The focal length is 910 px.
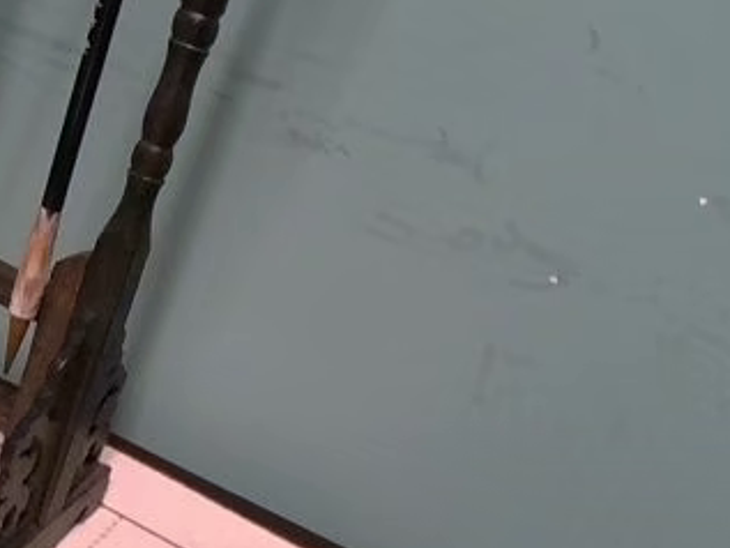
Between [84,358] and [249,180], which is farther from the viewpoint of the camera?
[249,180]

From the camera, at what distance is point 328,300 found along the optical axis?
1.317 ft

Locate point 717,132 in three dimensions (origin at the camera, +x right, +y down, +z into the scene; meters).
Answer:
(0.130, -0.051, 0.362)

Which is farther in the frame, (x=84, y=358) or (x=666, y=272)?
(x=666, y=272)

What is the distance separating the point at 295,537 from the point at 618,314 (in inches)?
6.59

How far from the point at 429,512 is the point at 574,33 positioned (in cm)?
21.1

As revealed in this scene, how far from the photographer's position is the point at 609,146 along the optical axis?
14.56 inches

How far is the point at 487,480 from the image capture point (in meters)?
0.41

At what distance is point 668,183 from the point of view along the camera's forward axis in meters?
0.37

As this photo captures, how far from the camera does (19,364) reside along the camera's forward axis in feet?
1.15

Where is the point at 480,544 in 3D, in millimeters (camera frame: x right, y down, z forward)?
(53, 125, 414)

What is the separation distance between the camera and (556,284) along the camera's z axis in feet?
1.26

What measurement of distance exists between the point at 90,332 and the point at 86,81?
0.08 m

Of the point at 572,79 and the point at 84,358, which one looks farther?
the point at 572,79

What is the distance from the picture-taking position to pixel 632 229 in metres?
0.38

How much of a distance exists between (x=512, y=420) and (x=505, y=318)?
0.150 ft

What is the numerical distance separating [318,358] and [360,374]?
0.02 meters

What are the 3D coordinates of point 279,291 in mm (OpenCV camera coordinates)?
(-38, 8, 404)

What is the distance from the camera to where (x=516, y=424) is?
1.310 ft

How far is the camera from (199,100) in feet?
1.28

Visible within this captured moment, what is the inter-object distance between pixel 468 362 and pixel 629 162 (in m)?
0.10
